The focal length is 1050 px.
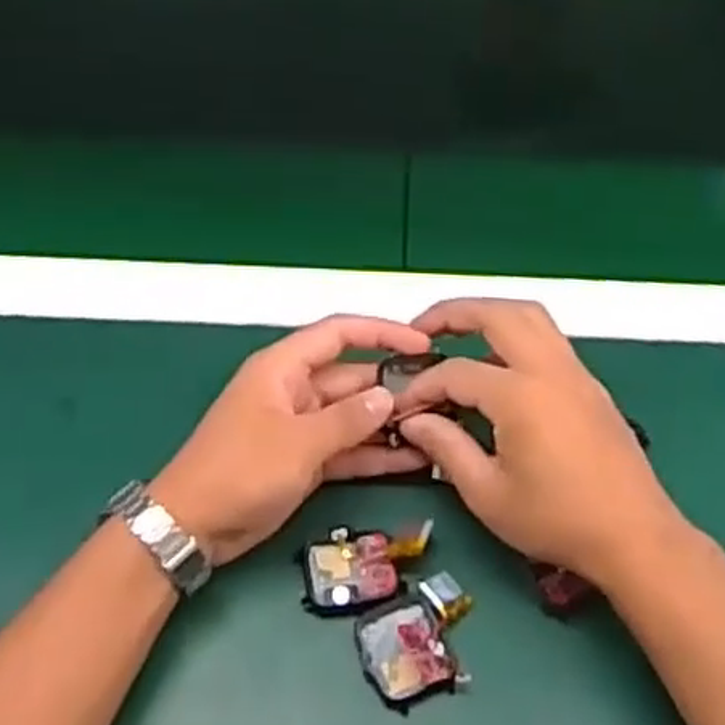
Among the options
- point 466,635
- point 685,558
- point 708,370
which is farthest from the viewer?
point 708,370

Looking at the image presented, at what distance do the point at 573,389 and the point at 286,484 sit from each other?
13.1cm

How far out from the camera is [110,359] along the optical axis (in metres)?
0.594

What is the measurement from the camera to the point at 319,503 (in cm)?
51.4

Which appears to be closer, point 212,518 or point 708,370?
point 212,518

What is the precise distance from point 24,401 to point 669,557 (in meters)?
0.342

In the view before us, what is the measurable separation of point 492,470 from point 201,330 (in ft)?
0.734

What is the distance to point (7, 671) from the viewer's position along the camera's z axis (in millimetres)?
422

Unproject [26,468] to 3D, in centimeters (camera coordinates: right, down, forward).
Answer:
(-17.6, 5.6, 56.2)

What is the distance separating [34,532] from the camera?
55.8 cm

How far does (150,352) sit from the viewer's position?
60.1 cm

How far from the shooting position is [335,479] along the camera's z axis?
1.697ft

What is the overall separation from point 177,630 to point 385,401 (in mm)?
139

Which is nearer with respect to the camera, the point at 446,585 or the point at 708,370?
the point at 446,585

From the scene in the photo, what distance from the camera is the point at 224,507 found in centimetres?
45.4

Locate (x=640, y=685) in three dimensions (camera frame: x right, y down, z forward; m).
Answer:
(0.122, 0.142, 0.461)

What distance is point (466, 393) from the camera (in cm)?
46.0

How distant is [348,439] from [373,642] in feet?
0.301

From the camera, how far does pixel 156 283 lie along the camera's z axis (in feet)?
2.666

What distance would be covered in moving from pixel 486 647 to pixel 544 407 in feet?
0.389

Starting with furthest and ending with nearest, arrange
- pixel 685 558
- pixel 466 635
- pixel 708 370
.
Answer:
1. pixel 708 370
2. pixel 466 635
3. pixel 685 558

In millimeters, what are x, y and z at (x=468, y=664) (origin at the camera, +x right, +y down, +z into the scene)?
(48, 136, 477)

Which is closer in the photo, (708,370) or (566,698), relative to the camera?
(566,698)
